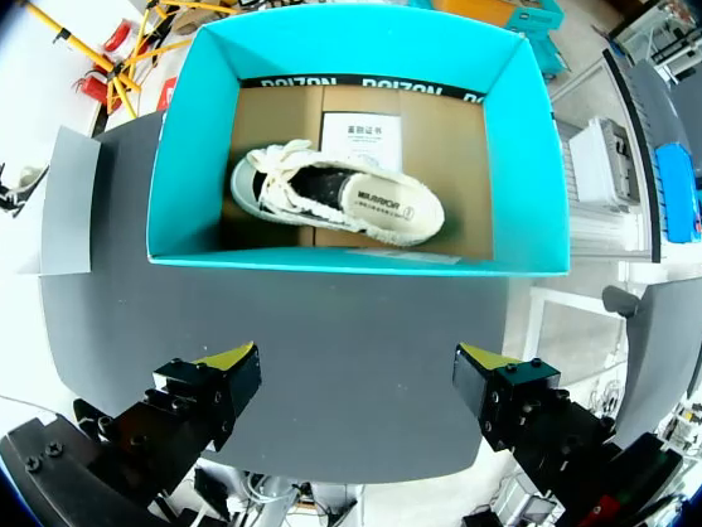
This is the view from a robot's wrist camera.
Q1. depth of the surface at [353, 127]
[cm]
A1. 34.0cm

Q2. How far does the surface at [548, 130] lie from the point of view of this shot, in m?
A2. 0.195m

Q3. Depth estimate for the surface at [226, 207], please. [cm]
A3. 34.4cm

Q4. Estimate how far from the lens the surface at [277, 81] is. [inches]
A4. 12.6in

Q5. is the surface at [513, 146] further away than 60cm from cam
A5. Nope

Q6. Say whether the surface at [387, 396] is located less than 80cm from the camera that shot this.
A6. Yep

